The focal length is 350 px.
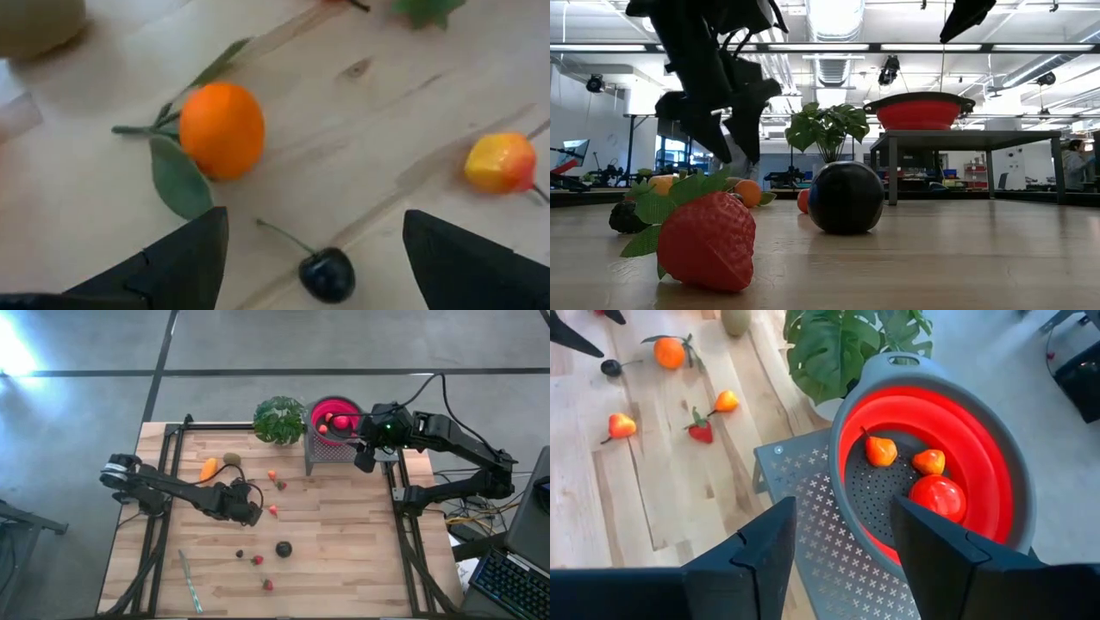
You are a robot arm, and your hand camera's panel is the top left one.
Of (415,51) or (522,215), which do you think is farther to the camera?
(415,51)

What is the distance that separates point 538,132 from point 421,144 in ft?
0.208

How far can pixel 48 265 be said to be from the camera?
6.84 inches

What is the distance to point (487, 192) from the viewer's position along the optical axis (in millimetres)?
172

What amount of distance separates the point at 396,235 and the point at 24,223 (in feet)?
0.620

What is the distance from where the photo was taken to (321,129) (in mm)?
184

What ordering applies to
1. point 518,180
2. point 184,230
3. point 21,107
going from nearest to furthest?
1. point 184,230
2. point 518,180
3. point 21,107

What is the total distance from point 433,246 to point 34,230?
0.188m

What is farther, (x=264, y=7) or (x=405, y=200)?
(x=264, y=7)

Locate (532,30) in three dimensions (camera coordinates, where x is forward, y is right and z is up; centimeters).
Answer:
(19.2, 14.7, 7.1)

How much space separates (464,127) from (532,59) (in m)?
0.058

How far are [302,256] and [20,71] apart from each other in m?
0.188

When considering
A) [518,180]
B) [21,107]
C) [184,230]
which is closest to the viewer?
[184,230]

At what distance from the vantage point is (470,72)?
0.188 metres

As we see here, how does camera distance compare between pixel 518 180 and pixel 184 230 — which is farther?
pixel 518 180

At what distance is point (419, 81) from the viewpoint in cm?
18.8

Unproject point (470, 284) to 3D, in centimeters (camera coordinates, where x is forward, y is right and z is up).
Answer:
(7.3, 4.2, -2.8)

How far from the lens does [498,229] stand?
167mm

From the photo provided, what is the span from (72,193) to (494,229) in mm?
215

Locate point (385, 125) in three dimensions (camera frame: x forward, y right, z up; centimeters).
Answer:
(18.3, 5.9, 1.6)

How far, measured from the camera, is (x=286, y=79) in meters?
0.192

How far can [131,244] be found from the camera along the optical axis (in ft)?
0.571

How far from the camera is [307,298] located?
164 mm
